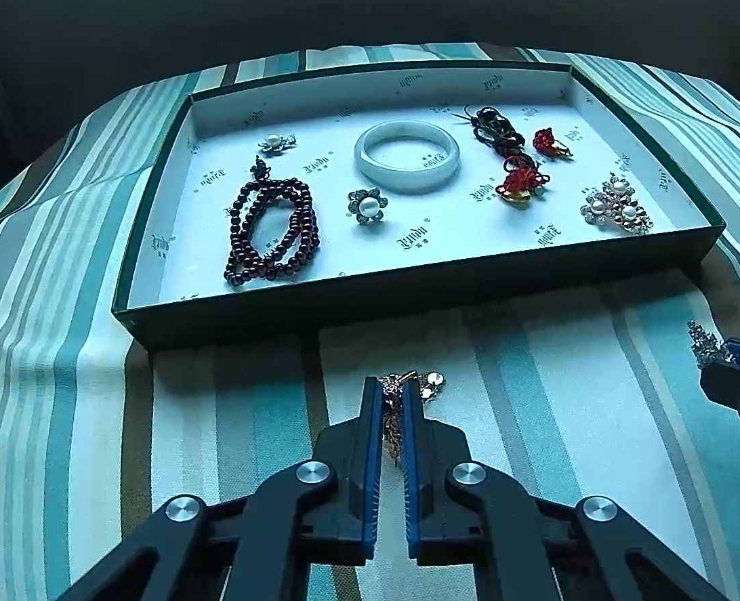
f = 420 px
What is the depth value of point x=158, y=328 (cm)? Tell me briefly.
Point x=158, y=328 sits 17.0 cm from the camera.

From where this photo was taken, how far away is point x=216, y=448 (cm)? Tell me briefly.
Point x=216, y=448 is at a depth of 15.9 cm.

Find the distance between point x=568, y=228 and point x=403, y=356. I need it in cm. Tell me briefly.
The actual distance between point x=568, y=228 and point x=403, y=356 is close to 13.0 cm.

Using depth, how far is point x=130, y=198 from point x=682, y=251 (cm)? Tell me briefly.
The estimated distance from point x=682, y=251 to point x=130, y=198 is 36.4 cm.

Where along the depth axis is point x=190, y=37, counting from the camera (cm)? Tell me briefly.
The z-distance from the camera to point x=190, y=37 is 55.9 cm.

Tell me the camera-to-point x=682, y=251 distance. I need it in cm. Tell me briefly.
Along the camera's viewing axis, point x=682, y=251 is 18.9 cm out.

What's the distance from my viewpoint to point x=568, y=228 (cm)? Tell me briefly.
Looking through the camera, point x=568, y=228 is about 22.4 cm away.

